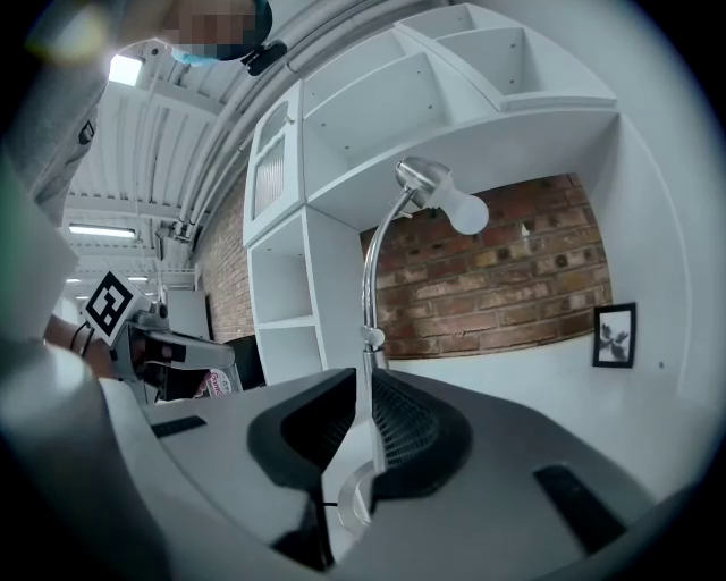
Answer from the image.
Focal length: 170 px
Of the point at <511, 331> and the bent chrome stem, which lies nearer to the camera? The bent chrome stem.
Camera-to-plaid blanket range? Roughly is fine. Not in the image.
